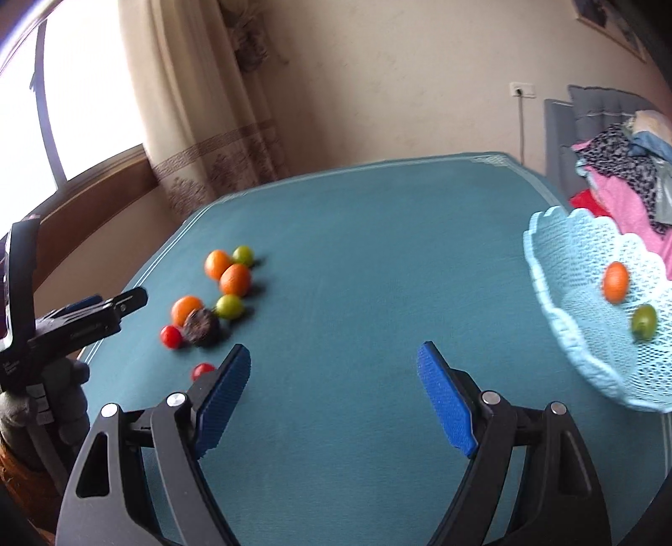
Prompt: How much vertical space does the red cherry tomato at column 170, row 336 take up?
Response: About 0.027m.

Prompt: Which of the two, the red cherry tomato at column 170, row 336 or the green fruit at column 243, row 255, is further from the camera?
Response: The green fruit.

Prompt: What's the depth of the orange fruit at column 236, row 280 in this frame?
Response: About 0.271m.

